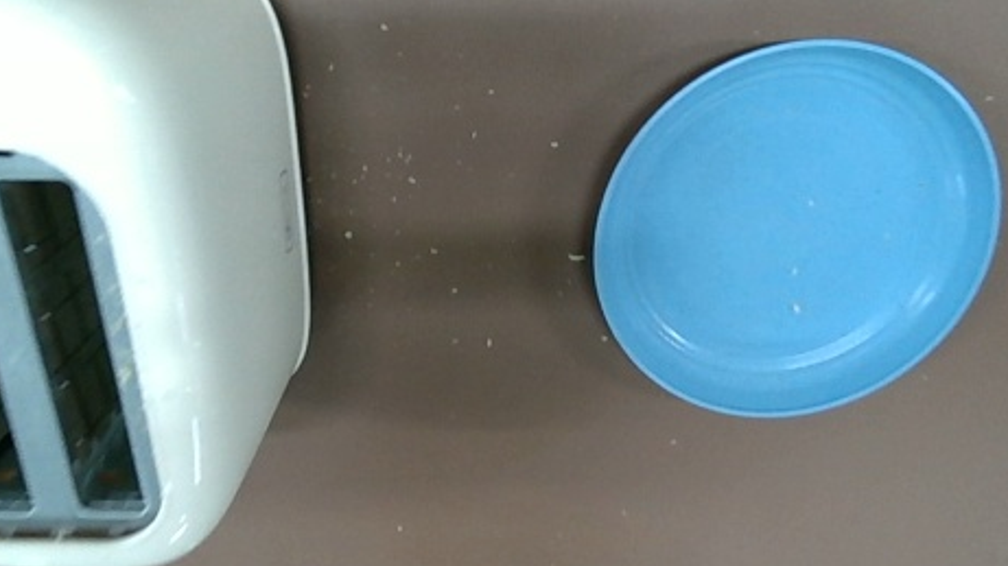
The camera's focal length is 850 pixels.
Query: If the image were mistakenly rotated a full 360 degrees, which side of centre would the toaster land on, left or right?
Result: left
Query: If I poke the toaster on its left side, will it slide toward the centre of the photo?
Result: yes
